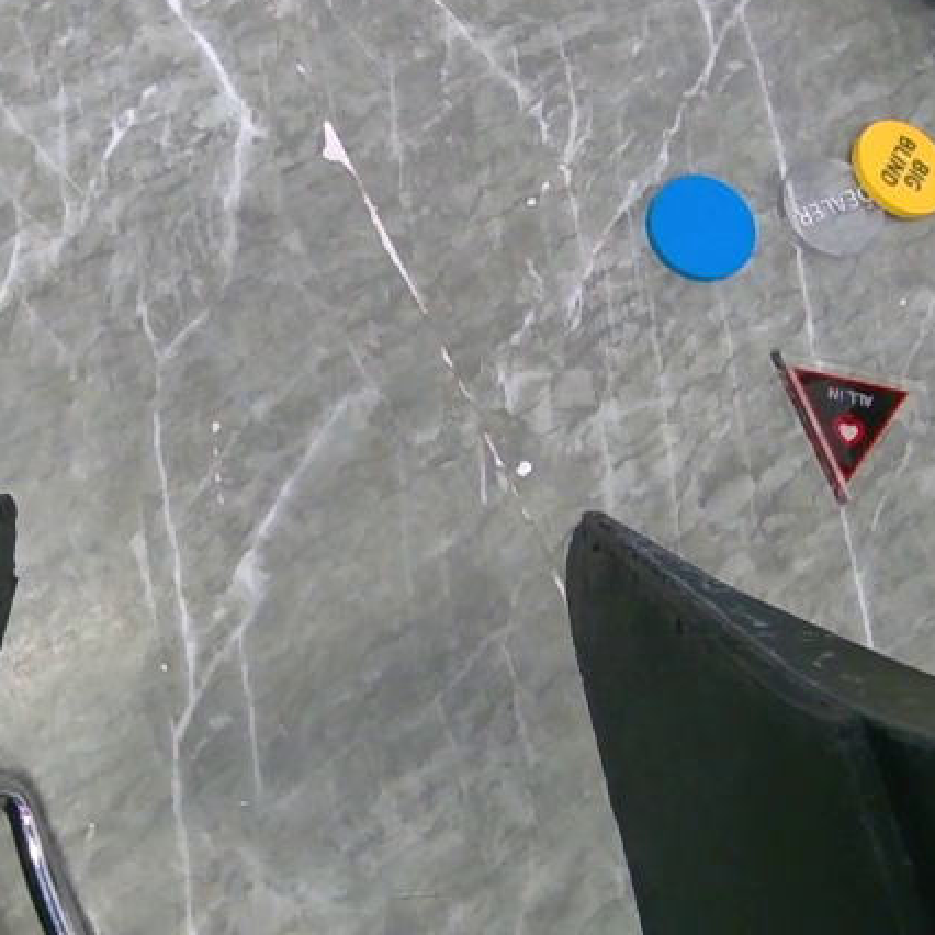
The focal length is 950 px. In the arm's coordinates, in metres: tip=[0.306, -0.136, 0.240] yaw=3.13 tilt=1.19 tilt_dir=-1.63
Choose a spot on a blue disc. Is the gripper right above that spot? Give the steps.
Blue disc: pixel (701, 222)
Going straight down, the gripper lands at: (241, 631)
Offset right in the image ≈ 0.200 m
Offset up in the image ≈ 0.183 m
Image right, in the arm's axes = (cos(yaw), sin(yaw)) = (cos(3.13), sin(3.13)) = (-1.000, 0.012)
Image up, in the arm's axes = (-sin(yaw), cos(yaw)) = (-0.012, -1.000)
Move = offset right × image right + offset up × image up = 0.200 × (-1.000, 0.012) + 0.183 × (-0.012, -1.000) = (-0.202, -0.181) m
Goal = tip + move = (0.306, -0.136) + (-0.202, -0.181) = (0.104, -0.317) m
Distance to move = √((-0.202)² + (-0.181)²) = 0.271 m
Lined up (within 0.02 m)? 0.271 ≥ 0.02, so no
